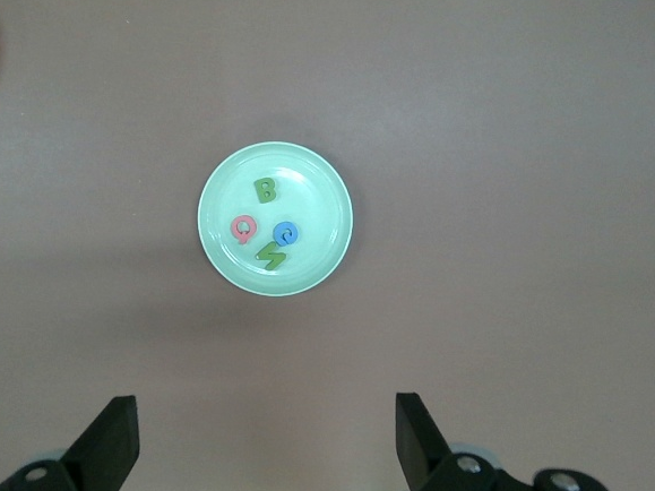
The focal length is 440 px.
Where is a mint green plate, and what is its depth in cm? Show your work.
Location: (274, 183)
Endpoints: (198, 218), (352, 218)
Apparent size = 352 - 198 = 154 px
Physical size ≈ 19.8 cm
Distance from the camera = focal length * physical size / apparent size = 440 * 19.8 / 154 = 56.6 cm
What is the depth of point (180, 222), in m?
0.59
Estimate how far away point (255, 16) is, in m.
0.55
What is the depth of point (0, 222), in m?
0.59
